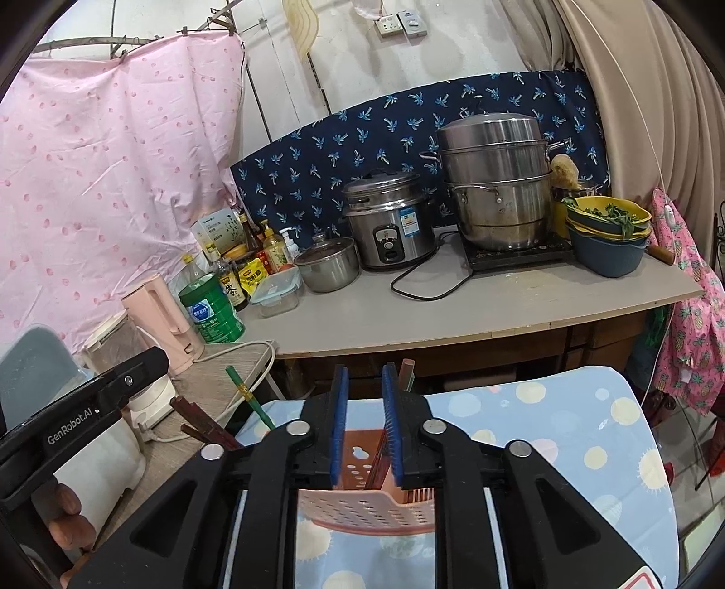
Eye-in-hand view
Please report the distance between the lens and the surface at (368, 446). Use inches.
9.7
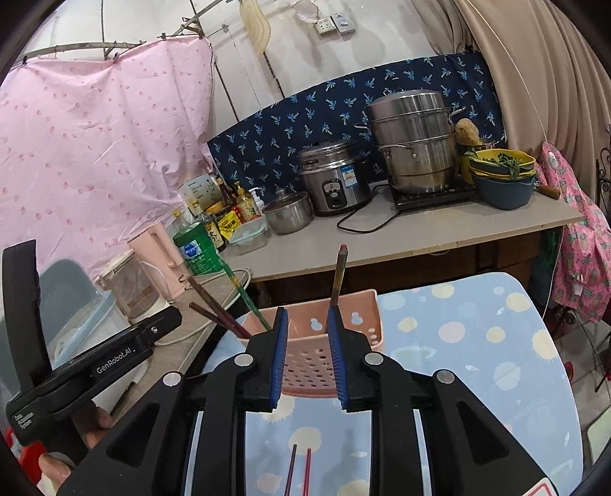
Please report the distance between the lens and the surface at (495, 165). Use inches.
17.5
